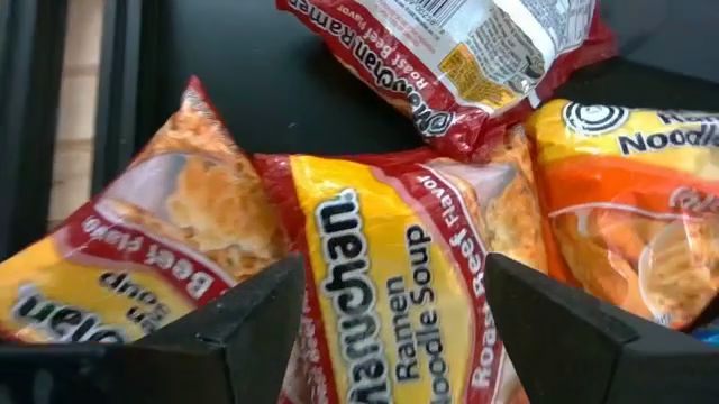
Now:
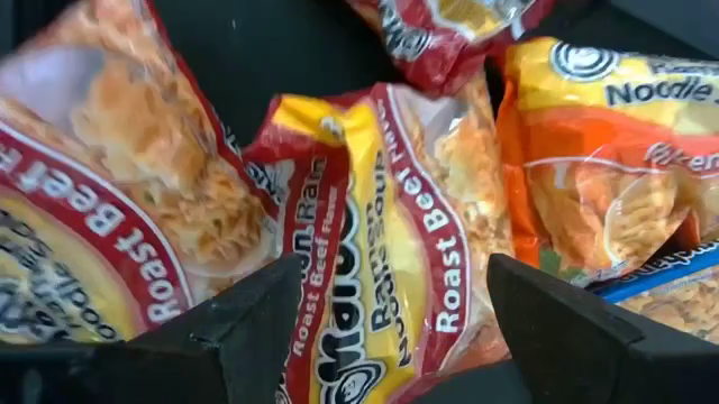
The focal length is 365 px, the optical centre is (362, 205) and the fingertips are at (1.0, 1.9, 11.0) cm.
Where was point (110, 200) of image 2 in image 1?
[200, 268]
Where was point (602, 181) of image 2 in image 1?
[628, 227]
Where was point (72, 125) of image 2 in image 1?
[168, 213]
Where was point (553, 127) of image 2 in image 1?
[570, 177]
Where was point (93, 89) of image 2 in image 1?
[180, 181]
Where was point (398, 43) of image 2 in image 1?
[427, 125]
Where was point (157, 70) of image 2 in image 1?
[225, 157]
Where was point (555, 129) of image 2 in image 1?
[573, 179]
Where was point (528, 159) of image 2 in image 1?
[551, 210]
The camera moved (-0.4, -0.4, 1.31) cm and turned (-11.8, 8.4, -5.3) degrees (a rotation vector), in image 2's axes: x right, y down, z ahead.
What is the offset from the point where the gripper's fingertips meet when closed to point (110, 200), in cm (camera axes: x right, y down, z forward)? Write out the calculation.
Same point in image 1: (200, 268)
Lens distortion: small, but the point shifts too little to triangulate reliably
Depth: about 11.0 cm
Right of the camera = (x - centre x) * depth / focal length = (110 - 362) * 11.0 / 365 = -7.6 cm
Down from the camera = (y - centre y) * depth / focal length = (200 - 205) * 11.0 / 365 = -0.2 cm
From the fingertips = (right, down, depth) - fingertips = (-7.6, -0.2, 11.0) - (1.0, 1.9, 11.0) = (-8.6, -2.1, 0.0) cm
Would the fingertips close on that exact spot? no
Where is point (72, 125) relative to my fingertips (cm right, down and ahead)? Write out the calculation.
Same point in image 1: (168, 213)
Lens distortion: small
With the camera's turn undone = (168, 213) rotated by (11.8, -8.4, 5.3) degrees = (91, 111)
Shift in x = 91 - 72 = 19 px
Pixels from centre = 91 - 362 = -271 px
Depth = (focal length * move right - pixels from centre * move ahead) / shift = (365 * (-0.4) - (-271) * 1.31) / 19 = (-146 - (-355.01)) / 19 = 209.01 / 19 = 11.0 cm
Right of the camera: about -8.9 cm
Down from the camera: about -2.5 cm
From the fingertips = (right, down, depth) - fingertips = (-8.9, -2.5, 11.0) - (1.0, 1.9, 11.0) = (-9.9, -4.4, 0.0) cm
Would the fingertips close on that exact spot? no
